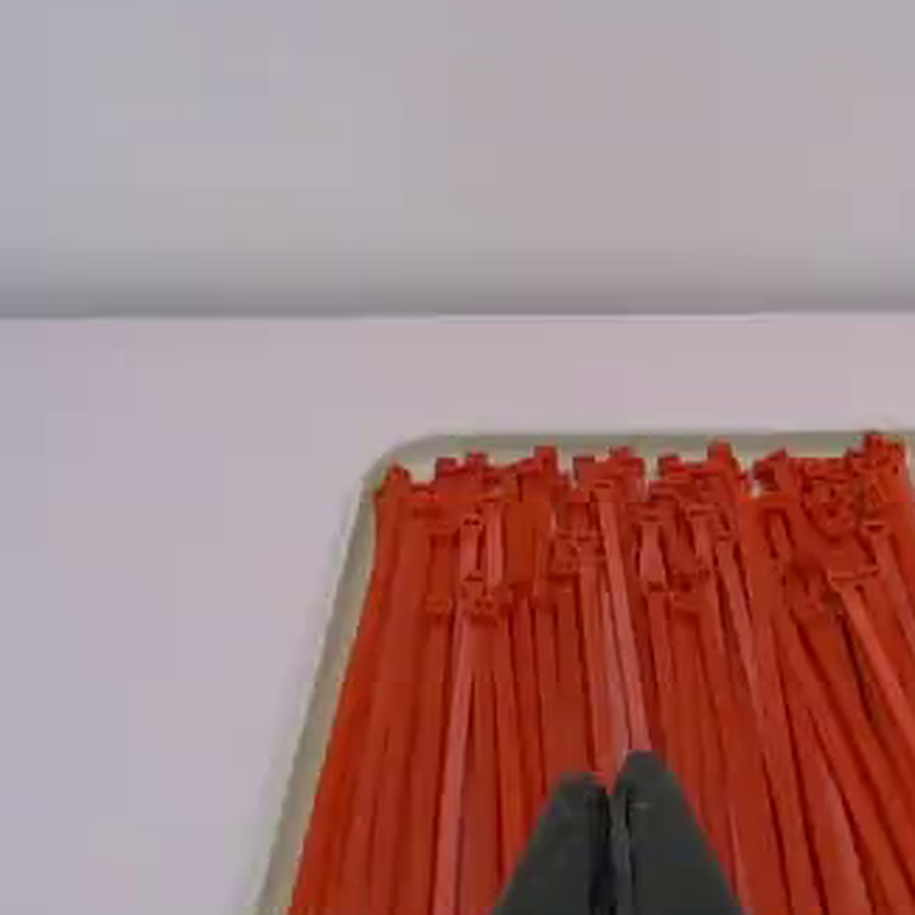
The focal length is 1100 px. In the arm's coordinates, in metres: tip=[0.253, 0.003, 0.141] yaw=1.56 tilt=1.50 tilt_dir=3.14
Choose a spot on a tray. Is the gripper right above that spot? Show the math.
Tray: pixel (363, 540)
Going straight down, the gripper lands: below the picture
Error right in the picture ~ -0.092 m
Error up in the picture ~ 0.260 m
Picture right, in the arm's axes = (cos(yaw), sin(yaw)) = (cos(1.56), sin(1.56)) = (0.011, 1.000)
Picture up, in the arm's axes = (-sin(yaw), cos(yaw)) = (-1.000, 0.011)
Move = error right * picture right + error up * picture up = -0.092 * (0.011, 1.000) + 0.260 * (-1.000, 0.011) = (-0.261, -0.089) m
New position = tip + move = (0.253, 0.003) + (-0.261, -0.089) = (-0.008, -0.086) m
Distance to move = sqrt((-0.261)**2 + (-0.089)**2) = 0.276 m
Lined up (within 0.02 m)? 0.276 >= 0.02, so no
